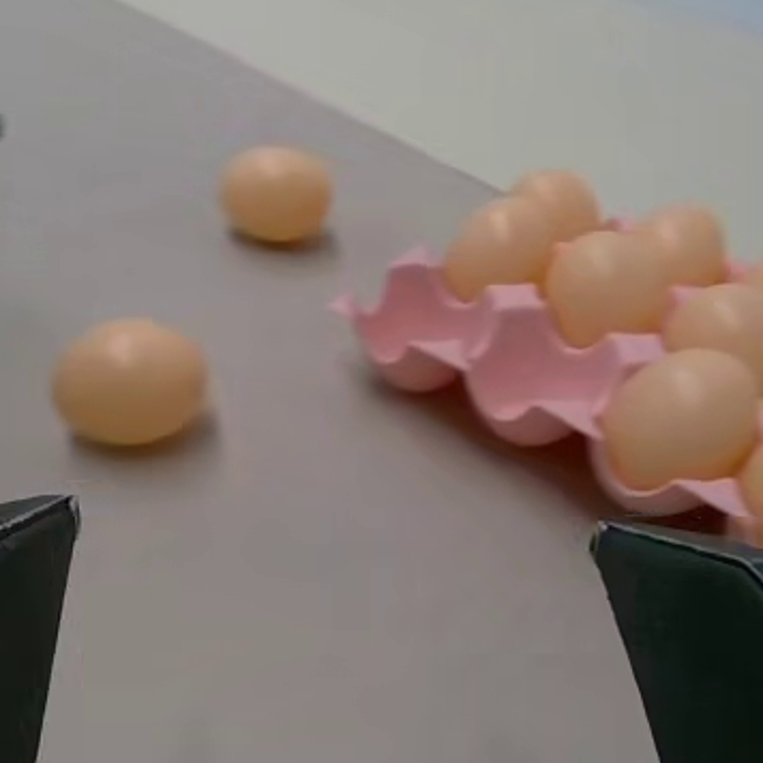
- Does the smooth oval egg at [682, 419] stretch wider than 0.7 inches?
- Yes
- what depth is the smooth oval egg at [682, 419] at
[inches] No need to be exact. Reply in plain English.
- The distance from the camera to the smooth oval egg at [682, 419] is 9 inches.
